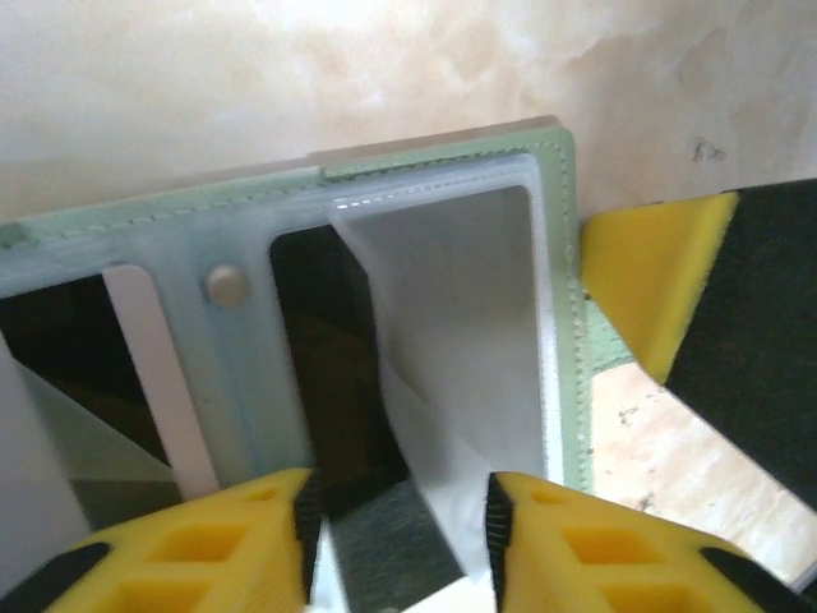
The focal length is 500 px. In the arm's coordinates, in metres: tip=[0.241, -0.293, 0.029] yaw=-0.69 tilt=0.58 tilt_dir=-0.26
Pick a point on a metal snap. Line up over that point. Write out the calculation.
Metal snap: pixel (227, 285)
Spot straight below the gripper: (377, 467)
Offset right in the image ≈ -0.027 m
Offset up in the image ≈ 0.040 m
Image right, in the arm's axes = (cos(yaw), sin(yaw)) = (cos(-0.69), sin(-0.69)) = (0.771, -0.637)
Image up, in the arm's axes = (-sin(yaw), cos(yaw)) = (0.637, 0.771)
Move = offset right · image right + offset up · image up = -0.027 · (0.771, -0.637) + 0.040 · (0.637, 0.771) = (0.005, 0.048) m
Target = tip + move = (0.241, -0.293) + (0.005, 0.048) = (0.246, -0.245) m
Length of the move = √(0.005² + 0.048²) = 0.048 m
Lined up before the move (within 0.02 m)? 0.048 ≥ 0.02, so no
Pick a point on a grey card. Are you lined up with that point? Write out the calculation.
Grey card: pixel (383, 556)
Spot straight below the gripper: (377, 467)
Offset right in the image ≈ 0.001 m
Offset up in the image ≈ -0.022 m
Image right, in the arm's axes = (cos(yaw), sin(yaw)) = (cos(-0.69), sin(-0.69)) = (0.771, -0.637)
Image up, in the arm's axes = (-sin(yaw), cos(yaw)) = (0.637, 0.771)
Move = offset right · image right + offset up · image up = 0.001 · (0.771, -0.637) + (-0.022) · (0.637, 0.771) = (-0.013, -0.018) m
Target = tip + move = (0.241, -0.293) + (-0.013, -0.018) = (0.228, -0.311) m
Length of the move = √((-0.013)² + (-0.018)²) = 0.022 m
Lined up (within 0.02 m)? 0.022 ≥ 0.02, so no
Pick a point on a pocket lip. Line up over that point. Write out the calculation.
Pocket lip: pixel (432, 194)
Spot straight below the gripper: (377, 467)
Offset right in the image ≈ 0.011 m
Offset up in the image ≈ 0.054 m
Image right, in the arm's axes = (cos(yaw), sin(yaw)) = (cos(-0.69), sin(-0.69)) = (0.771, -0.637)
Image up, in the arm's axes = (-sin(yaw), cos(yaw)) = (0.637, 0.771)
Move = offset right · image right + offset up · image up = 0.011 · (0.771, -0.637) + 0.054 · (0.637, 0.771) = (0.043, 0.035) m
Target = tip + move = (0.241, -0.293) + (0.043, 0.035) = (0.284, -0.258) m
Length of the move = √(0.043² + 0.035²) = 0.055 m
Lined up before the move (within 0.02 m)? 0.055 ≥ 0.02, so no
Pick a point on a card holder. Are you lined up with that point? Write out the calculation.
Card holder: pixel (434, 151)
Spot straight below the gripper: (377, 467)
Offset right in the image ≈ 0.015 m
Offset up in the image ≈ 0.063 m
Image right, in the arm's axes = (cos(yaw), sin(yaw)) = (cos(-0.69), sin(-0.69)) = (0.771, -0.637)
Image up, in the arm's axes = (-sin(yaw), cos(yaw)) = (0.637, 0.771)
Move = offset right · image right + offset up · image up = 0.015 · (0.771, -0.637) + 0.063 · (0.637, 0.771) = (0.052, 0.039) m
Target = tip + move = (0.241, -0.293) + (0.052, 0.039) = (0.293, -0.254) m
Length of the move = √(0.052² + 0.039²) = 0.065 m
Lined up (within 0.02 m)? 0.065 ≥ 0.02, so no
